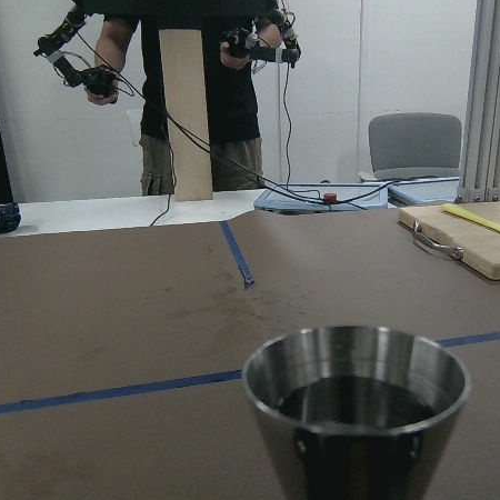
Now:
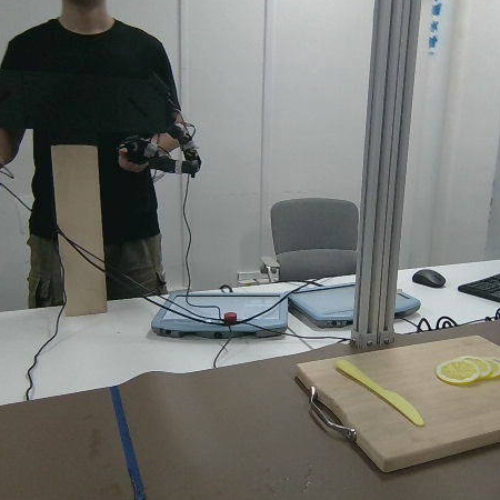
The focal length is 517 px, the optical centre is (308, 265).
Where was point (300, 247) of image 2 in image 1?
[398, 164]
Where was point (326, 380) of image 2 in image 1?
[430, 217]
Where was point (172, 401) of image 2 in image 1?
[277, 231]
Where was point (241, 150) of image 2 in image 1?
[340, 65]
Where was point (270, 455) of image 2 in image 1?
[374, 265]
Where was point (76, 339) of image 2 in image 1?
[185, 215]
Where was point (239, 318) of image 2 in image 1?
[339, 198]
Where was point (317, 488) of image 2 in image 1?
[422, 285]
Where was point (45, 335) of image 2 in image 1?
[158, 211]
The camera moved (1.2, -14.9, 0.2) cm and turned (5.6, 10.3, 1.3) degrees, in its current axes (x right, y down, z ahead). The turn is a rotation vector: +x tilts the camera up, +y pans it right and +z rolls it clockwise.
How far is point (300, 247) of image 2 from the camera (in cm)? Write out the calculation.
Match in image 1: (398, 164)
Lens distortion: small
With the camera's turn undone = (398, 164) rotated by (-5.6, -10.3, -1.3) degrees = (302, 216)
Parallax in y = 216 - 247 = -31 px
Pixels from centre = 216 - 265 = -49 px
Depth = (focal length * move down - pixels from centre * move ahead) / parallax = (517 * (-14.9) - (-49) * 0.2) / (-31) = (-7703.3 - (-9.8)) / (-31) = -7693.5 / (-31) = 248.2 cm
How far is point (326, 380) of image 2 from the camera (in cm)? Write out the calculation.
Match in image 1: (430, 217)
Lens distortion: small
With the camera's turn undone = (430, 217) rotated by (-5.6, -10.3, -1.3) degrees = (334, 267)
Parallax in y = 267 - 380 = -113 px
Pixels from centre = 267 - 265 = 2 px
Depth = (focal length * move down - pixels from centre * move ahead) / parallax = (517 * (-14.9) - 2 * 0.2) / (-113) = (-7703.3 - 0.4) / (-113) = -7703.7 / (-113) = 68.2 cm
